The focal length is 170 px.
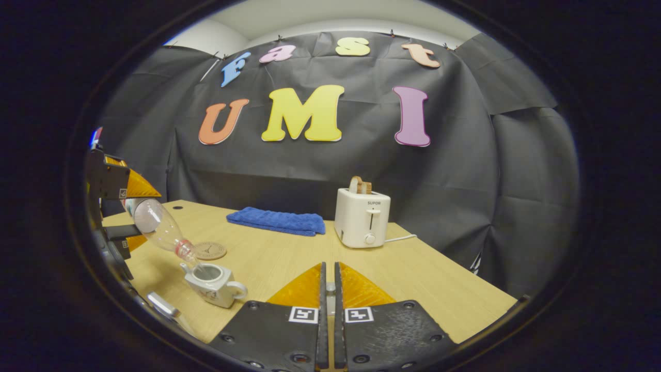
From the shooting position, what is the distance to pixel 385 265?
36.1cm

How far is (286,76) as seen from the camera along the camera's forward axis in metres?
0.63

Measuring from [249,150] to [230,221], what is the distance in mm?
381

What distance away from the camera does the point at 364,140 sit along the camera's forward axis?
0.63 m

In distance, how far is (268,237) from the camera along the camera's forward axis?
487mm

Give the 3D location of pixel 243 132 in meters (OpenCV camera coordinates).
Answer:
(-0.411, -0.386, 0.697)

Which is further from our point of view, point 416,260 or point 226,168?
point 226,168

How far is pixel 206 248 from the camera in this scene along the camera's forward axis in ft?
1.08

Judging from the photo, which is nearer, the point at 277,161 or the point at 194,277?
the point at 194,277

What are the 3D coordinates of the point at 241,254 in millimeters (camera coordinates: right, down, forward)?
(-208, 144, 354)

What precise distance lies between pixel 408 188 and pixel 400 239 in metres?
0.25

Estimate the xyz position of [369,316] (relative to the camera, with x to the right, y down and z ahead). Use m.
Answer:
(0.020, 0.062, 0.062)

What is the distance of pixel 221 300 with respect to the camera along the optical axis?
0.15 meters

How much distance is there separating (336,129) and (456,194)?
599 mm

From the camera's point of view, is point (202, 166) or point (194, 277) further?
point (202, 166)

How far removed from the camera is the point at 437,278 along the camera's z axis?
27.9cm

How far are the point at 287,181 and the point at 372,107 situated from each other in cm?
51.4

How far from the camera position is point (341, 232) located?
1.643 ft

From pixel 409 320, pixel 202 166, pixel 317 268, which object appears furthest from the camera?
pixel 202 166

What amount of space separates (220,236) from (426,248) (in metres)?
0.64

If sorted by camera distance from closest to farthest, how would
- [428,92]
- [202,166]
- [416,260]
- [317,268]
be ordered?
[317,268] < [416,260] < [428,92] < [202,166]

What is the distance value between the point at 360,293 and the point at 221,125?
990 millimetres

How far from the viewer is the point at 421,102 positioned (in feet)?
1.77
